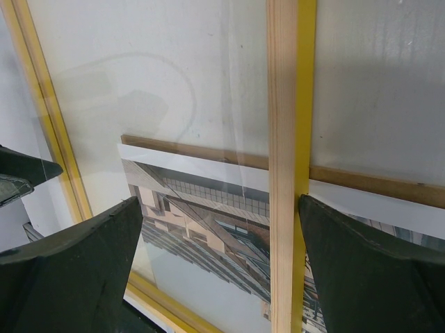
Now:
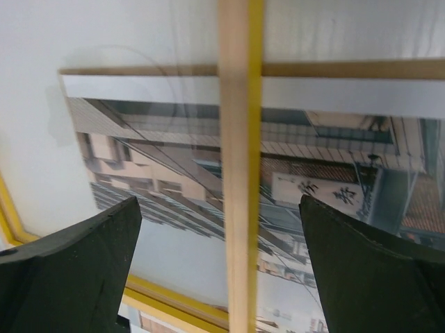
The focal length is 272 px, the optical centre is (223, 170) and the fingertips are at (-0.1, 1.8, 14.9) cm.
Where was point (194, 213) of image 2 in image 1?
[216, 260]
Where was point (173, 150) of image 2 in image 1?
[200, 210]
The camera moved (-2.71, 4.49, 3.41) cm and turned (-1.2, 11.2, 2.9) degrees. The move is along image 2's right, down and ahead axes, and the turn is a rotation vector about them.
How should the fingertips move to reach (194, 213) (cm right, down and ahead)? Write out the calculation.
In image 1: (216, 260)
Lens distortion: small
Corrected for the turn = (216, 260) rotated by (1.2, -11.2, -2.9) degrees = (167, 257)
Disparity in y = 257 − 213 = 44 px
Pixels from centre = 257 − 170 = 87 px
Depth = (focal length × move down − pixels from centre × move ahead) ÷ disparity = (272 × 4.49 − 87 × 3.41) ÷ 44 = (1221.28 − 296.67) ÷ 44 = 924.61 ÷ 44 = 21.0 cm
Right of the camera = (x − centre x) × depth ÷ focal length = (194 − 223) × 21.0 ÷ 272 = -2.2 cm
Down from the camera = (y − centre y) × depth ÷ focal length = (213 − 170) × 21.0 ÷ 272 = 3.3 cm
From the fingertips = (right, down, depth) − fingertips = (-2.2, 3.3, 21.0) − (-0.1, 1.8, 14.9) = (-2.1, 1.5, 6.1) cm
Is that point where the fingertips would close? no
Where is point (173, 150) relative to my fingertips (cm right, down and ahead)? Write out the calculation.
In image 1: (200, 210)
Lens distortion: small
Corrected for the turn = (200, 210) rotated by (1.2, -11.2, -2.9) degrees = (147, 208)
Disparity in y = 208 − 150 = 58 px
Pixels from centre = 208 − 170 = 38 px
Depth = (focal length × move down − pixels from centre × move ahead) ÷ disparity = (272 × 4.49 − 38 × 3.41) ÷ 58 = (1221.28 − 129.58) ÷ 58 = 1091.7 ÷ 58 = 18.8 cm
Right of the camera = (x − centre x) × depth ÷ focal length = (173 − 223) × 18.8 ÷ 272 = -3.5 cm
Down from the camera = (y − centre y) × depth ÷ focal length = (150 − 170) × 18.8 ÷ 272 = -1.4 cm
From the fingertips = (right, down, depth) − fingertips = (-3.5, -1.4, 18.8) − (-0.1, 1.8, 14.9) = (-3.4, -3.2, 3.9) cm
Is that point where the fingertips would close? no
